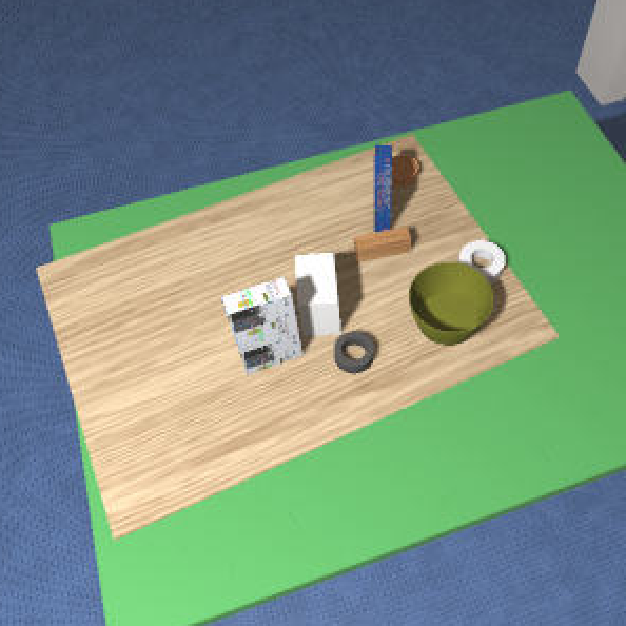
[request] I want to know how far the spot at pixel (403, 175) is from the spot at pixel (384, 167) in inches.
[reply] 4.9 in.
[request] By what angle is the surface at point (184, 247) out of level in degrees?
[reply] 0°.
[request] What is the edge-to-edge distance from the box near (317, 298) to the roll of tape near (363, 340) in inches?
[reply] 0.5 in.
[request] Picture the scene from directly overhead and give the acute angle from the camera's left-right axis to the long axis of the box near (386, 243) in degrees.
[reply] 11°.
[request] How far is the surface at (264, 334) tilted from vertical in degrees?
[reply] 0°.
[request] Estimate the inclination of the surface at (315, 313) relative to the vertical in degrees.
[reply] 2°.
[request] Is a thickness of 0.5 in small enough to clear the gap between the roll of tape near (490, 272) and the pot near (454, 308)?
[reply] Yes.
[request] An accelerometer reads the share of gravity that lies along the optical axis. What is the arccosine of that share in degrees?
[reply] 32°.
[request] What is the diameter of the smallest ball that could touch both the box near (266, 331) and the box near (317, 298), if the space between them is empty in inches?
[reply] 0.4 in.
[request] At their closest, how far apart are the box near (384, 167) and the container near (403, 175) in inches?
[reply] 0.6 in.
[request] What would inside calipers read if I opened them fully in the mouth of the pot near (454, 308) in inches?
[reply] 4.1 in.
